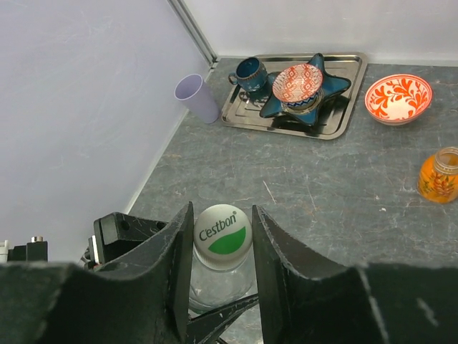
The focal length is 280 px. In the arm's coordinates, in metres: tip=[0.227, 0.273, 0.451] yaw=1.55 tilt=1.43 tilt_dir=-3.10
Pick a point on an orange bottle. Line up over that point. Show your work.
Orange bottle: at (438, 175)
Going straight down, the gripper lands at: (227, 214)
Offset right in the image ≈ 0.195 m
Offset up in the image ≈ 0.154 m
Image right, in the arm's axes = (cos(yaw), sin(yaw)) = (cos(1.55), sin(1.55)) = (0.021, 1.000)
Image up, in the arm's axes = (-sin(yaw), cos(yaw)) = (-1.000, 0.021)
Move = offset right * image right + offset up * image up = 0.195 * (0.021, 1.000) + 0.154 * (-1.000, 0.021) = (-0.150, 0.198) m
New position = tip + move = (0.227, 0.273) + (-0.150, 0.198) = (0.077, 0.471) m
Distance to move = sqrt((-0.150)^2 + 0.198^2) = 0.248 m
Lined up to begin with (within 0.02 m)? 0.248 >= 0.02, so no
